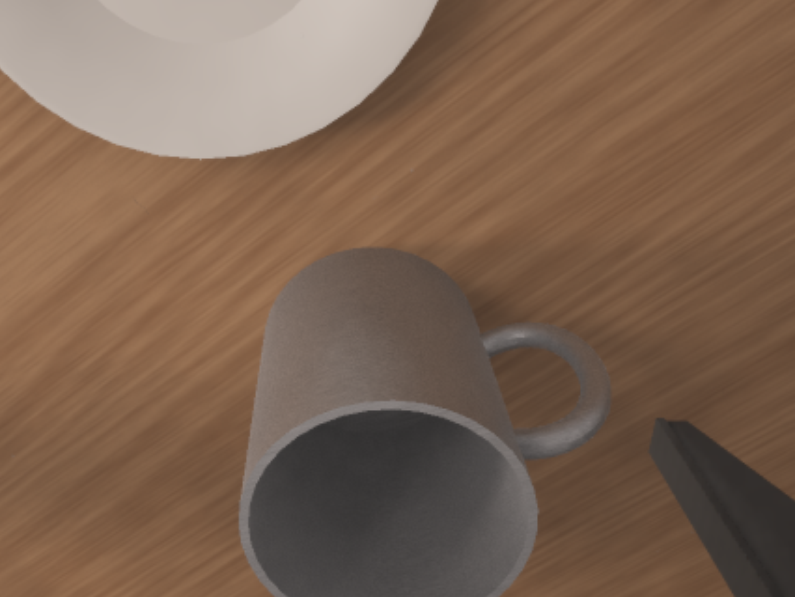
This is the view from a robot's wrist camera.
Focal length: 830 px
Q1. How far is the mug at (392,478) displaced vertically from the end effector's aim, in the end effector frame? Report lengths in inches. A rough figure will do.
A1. down 6 inches

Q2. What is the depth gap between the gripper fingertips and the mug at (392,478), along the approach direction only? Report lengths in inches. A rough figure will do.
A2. 7 inches

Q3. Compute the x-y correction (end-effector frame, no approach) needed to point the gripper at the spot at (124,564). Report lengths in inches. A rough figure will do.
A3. left 4 inches, down 9 inches

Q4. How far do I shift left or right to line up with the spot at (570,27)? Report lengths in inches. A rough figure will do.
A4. right 4 inches

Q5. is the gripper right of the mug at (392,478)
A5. no

